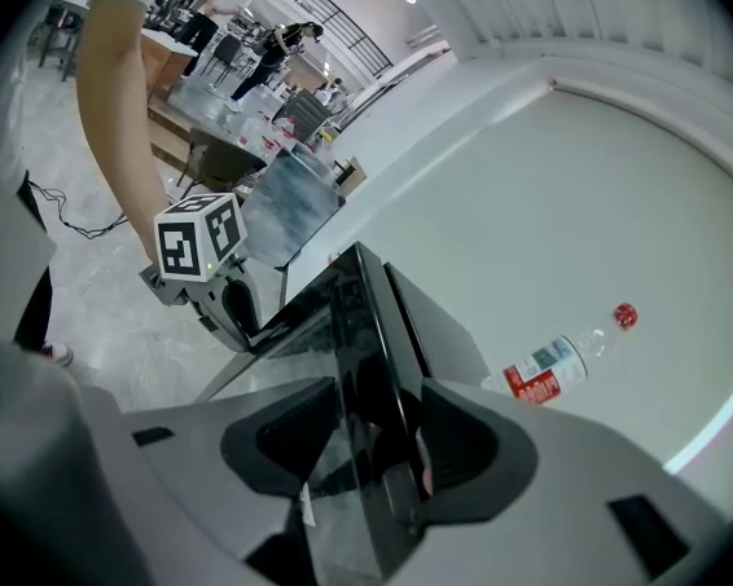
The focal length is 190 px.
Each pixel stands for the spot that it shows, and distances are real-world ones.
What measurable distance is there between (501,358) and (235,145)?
154.5 cm

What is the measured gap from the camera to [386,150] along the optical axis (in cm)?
119.6

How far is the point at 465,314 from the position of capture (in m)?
0.691

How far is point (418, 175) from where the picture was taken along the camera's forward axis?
1148 millimetres

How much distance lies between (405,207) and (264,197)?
0.907 meters

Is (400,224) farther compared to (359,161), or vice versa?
(359,161)

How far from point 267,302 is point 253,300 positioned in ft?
3.906

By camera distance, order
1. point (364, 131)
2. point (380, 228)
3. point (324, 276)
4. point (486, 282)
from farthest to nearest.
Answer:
point (364, 131)
point (380, 228)
point (486, 282)
point (324, 276)

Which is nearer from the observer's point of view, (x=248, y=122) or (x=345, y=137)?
(x=248, y=122)

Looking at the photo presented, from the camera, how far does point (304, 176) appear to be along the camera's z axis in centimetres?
104.5

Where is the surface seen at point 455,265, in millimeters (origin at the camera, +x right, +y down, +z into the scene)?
(384, -116, 791)

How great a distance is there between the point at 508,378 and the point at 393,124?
196.2 cm

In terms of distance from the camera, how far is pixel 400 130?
1.207 meters

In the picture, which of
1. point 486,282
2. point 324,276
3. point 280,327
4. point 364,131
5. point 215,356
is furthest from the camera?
point 364,131

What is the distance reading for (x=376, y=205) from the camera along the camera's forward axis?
1.278m

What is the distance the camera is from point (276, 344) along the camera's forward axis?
0.618 feet

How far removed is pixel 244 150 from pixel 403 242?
1045 mm

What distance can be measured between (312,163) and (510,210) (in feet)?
4.507

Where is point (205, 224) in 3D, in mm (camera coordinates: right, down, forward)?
(-150, -62, 147)

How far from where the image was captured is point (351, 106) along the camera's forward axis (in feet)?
12.712

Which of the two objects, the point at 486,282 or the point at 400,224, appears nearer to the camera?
the point at 486,282

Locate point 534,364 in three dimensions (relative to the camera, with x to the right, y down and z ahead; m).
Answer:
(0.201, 0.089, 0.184)

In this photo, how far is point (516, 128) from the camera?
74.7 cm
